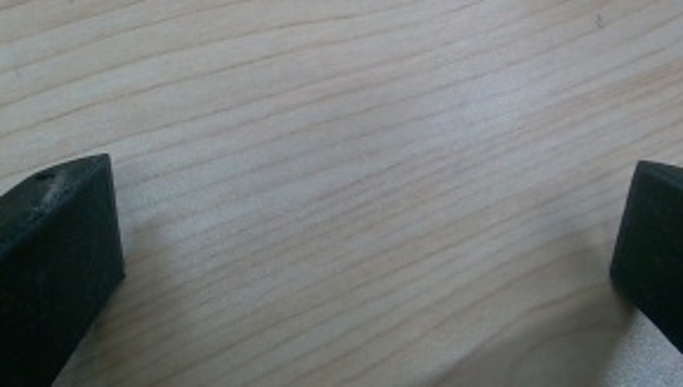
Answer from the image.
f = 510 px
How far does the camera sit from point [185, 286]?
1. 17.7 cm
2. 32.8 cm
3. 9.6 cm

3.

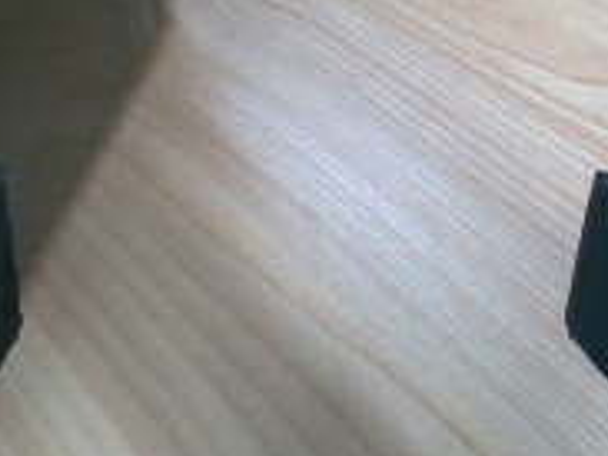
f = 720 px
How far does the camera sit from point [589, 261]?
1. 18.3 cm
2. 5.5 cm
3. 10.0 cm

3.

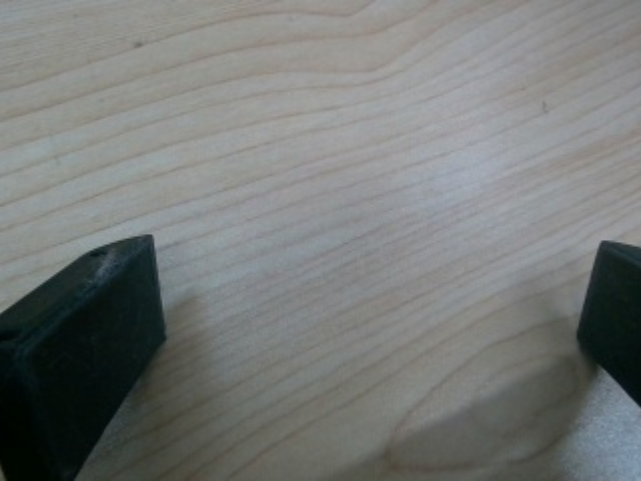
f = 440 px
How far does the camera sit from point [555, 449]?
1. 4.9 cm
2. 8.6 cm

2.

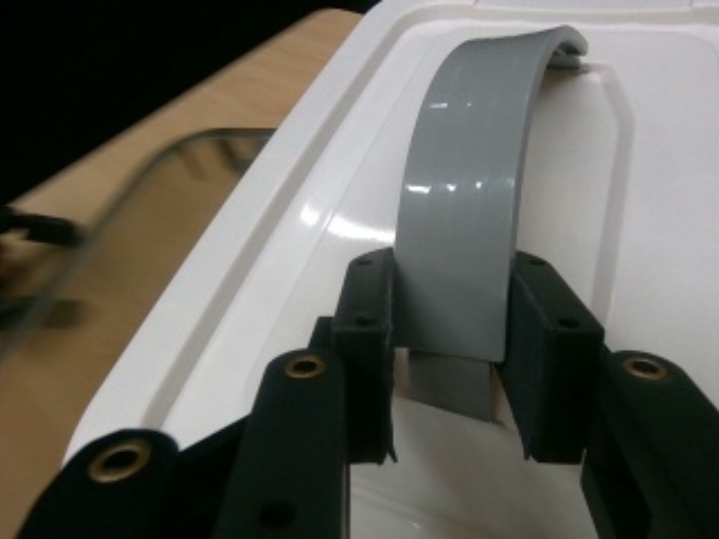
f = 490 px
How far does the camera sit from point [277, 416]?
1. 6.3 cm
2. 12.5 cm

1.

